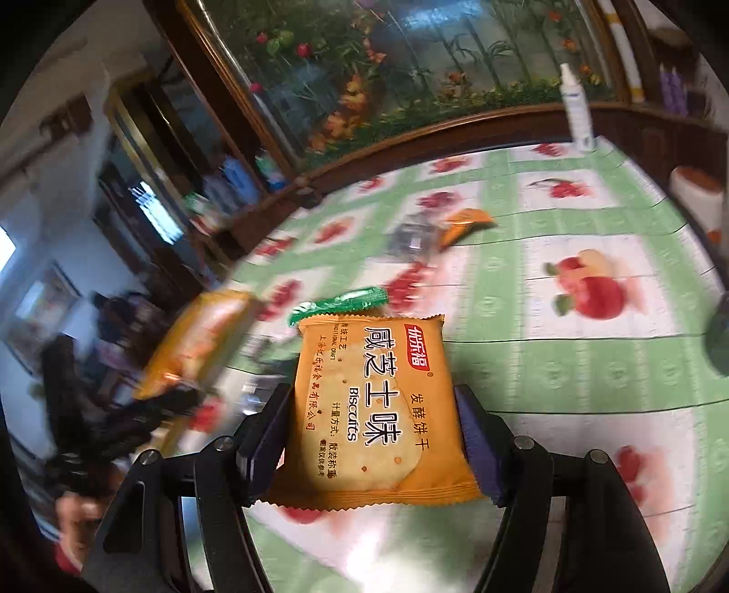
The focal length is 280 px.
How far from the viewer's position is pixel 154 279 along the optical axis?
3.340 m

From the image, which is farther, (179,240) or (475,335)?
(179,240)

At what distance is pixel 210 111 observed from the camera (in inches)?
45.56

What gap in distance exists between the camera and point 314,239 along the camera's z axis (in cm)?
52.7

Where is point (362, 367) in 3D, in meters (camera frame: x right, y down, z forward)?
(-0.004, 0.021, 0.112)

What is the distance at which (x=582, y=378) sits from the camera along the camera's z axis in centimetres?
14.6

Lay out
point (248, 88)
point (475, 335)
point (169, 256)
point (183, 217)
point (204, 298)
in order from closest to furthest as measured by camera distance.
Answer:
point (475, 335), point (204, 298), point (248, 88), point (183, 217), point (169, 256)

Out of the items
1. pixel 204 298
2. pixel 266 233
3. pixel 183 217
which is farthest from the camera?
pixel 183 217

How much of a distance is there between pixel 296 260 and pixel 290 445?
44.2cm

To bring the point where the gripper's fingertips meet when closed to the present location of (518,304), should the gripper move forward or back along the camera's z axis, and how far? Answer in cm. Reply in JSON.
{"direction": "forward", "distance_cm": 8.5}

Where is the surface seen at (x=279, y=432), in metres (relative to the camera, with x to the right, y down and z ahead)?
(-0.031, 0.040, 0.086)

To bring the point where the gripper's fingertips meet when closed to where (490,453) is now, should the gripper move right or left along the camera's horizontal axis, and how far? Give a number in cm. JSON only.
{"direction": "right", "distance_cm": 3.2}

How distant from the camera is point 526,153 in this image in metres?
0.415

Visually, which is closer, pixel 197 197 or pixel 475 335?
pixel 475 335

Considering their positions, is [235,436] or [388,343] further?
[388,343]

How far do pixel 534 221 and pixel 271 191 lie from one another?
1.673m

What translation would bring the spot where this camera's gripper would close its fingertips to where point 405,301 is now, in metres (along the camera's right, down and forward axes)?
(0.033, -0.050, 0.154)

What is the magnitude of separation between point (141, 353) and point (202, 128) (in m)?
2.627

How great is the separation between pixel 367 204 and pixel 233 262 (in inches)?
78.23

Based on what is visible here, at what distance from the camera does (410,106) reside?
3.400 ft

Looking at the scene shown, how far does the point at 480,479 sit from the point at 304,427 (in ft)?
0.205

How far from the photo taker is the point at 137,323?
239.7 centimetres

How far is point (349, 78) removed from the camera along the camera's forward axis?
968 mm

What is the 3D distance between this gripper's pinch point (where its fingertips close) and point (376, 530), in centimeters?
10.2

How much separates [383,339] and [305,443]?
0.055 m

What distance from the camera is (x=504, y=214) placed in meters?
0.312

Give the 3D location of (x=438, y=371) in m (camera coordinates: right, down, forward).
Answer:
(0.027, 0.023, 0.111)
